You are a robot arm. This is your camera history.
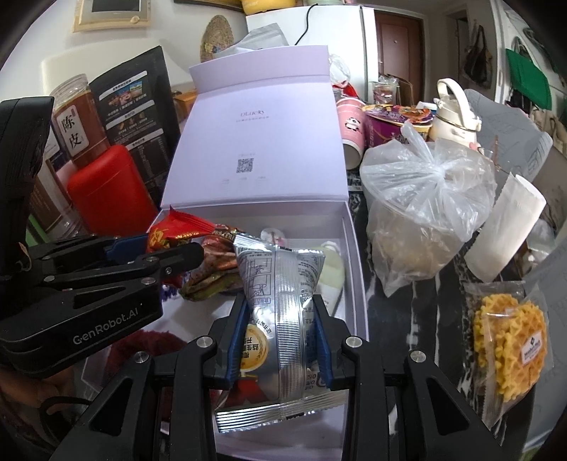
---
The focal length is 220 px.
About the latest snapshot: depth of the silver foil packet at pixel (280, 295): 10.3 centimetres
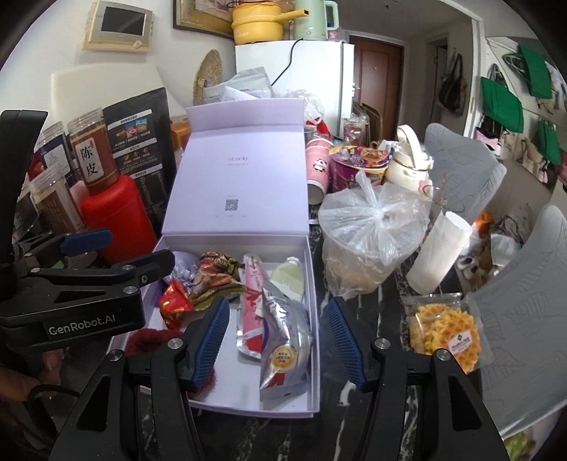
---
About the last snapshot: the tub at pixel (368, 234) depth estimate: 24.2 centimetres
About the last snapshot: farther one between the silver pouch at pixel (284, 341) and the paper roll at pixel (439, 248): The paper roll
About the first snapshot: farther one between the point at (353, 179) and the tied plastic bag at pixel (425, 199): The point at (353, 179)
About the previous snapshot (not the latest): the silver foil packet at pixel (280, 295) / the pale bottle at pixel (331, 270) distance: 10.0 centimetres
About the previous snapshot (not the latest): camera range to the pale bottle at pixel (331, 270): 19.1 centimetres
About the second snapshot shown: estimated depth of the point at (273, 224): 30.3 centimetres
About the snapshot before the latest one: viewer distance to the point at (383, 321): 17.8 centimetres
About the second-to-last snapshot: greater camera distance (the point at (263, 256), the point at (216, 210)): The point at (216, 210)
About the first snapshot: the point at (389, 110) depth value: 31.0 centimetres
